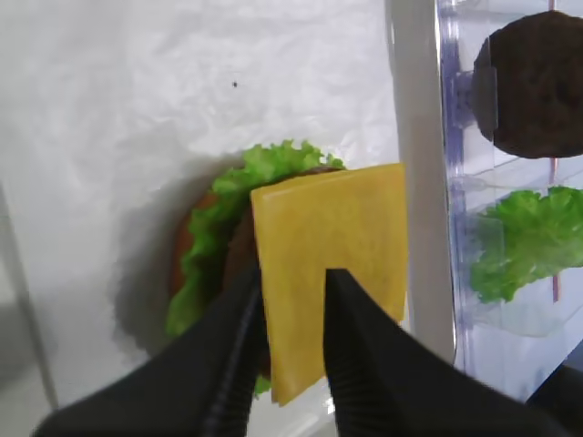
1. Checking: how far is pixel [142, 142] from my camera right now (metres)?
0.175 m.
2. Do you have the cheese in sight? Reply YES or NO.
YES.
